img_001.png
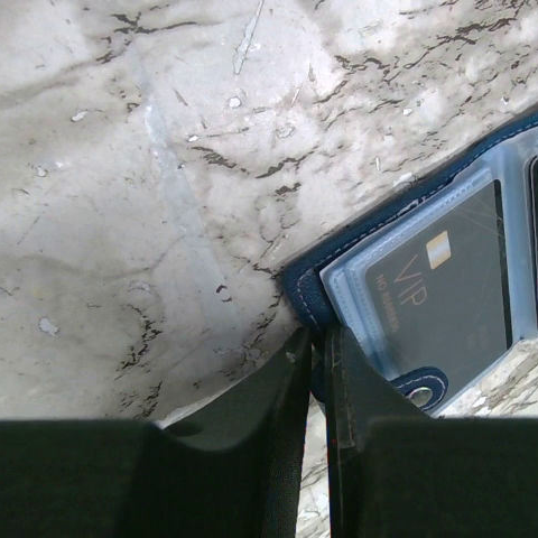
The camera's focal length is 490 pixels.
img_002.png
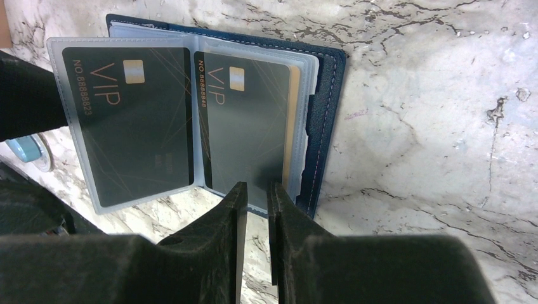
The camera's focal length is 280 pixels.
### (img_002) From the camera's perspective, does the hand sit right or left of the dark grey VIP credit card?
right

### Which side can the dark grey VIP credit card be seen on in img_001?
right

